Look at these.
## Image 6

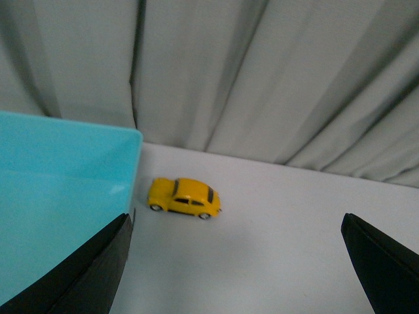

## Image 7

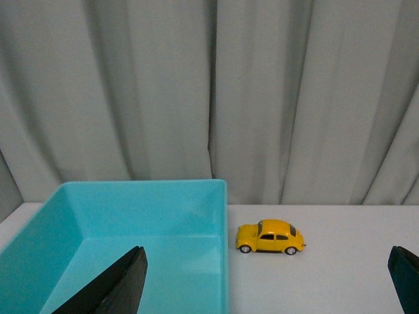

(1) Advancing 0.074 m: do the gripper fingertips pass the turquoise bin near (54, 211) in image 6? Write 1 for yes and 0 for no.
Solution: 0
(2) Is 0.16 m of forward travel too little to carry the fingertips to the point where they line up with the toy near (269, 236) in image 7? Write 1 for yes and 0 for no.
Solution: 1
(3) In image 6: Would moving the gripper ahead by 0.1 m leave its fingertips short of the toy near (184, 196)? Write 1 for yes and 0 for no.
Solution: 1
